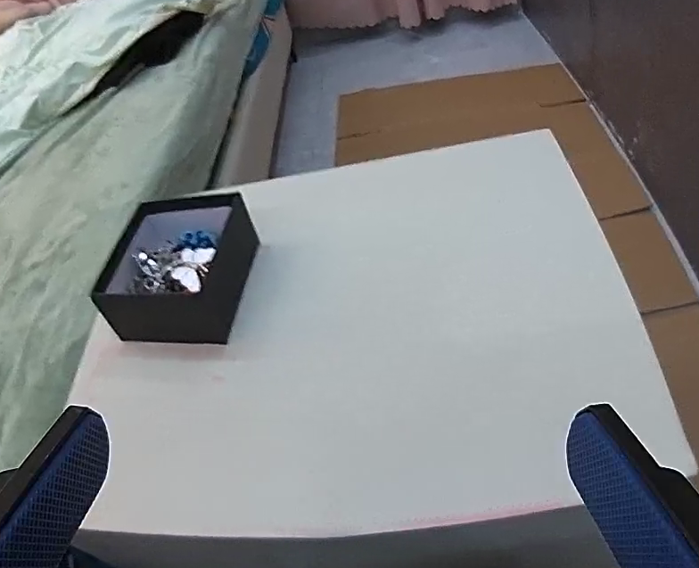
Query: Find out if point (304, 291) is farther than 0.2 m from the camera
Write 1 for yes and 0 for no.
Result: 1
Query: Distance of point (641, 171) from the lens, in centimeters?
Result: 103.3 cm.
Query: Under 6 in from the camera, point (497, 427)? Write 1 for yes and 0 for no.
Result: 0
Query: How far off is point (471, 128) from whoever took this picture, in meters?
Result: 1.302 m.
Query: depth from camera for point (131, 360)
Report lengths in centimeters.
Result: 41.8 cm.
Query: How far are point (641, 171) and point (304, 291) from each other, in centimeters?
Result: 92.0 cm.
